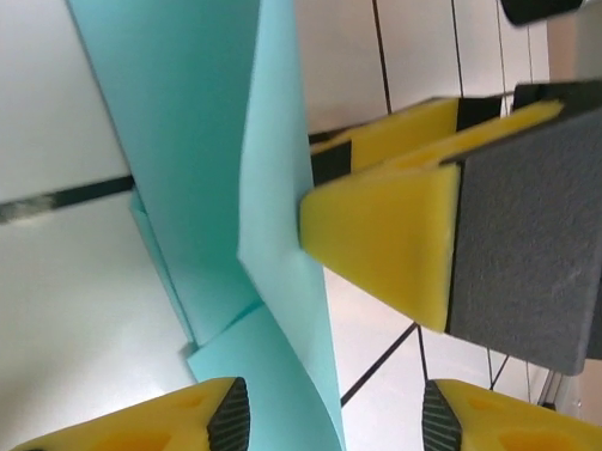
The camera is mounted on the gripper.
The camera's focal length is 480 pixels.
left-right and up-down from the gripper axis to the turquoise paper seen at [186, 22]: Left 3.9 cm; up 6.6 cm
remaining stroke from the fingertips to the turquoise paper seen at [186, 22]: 6.5 cm
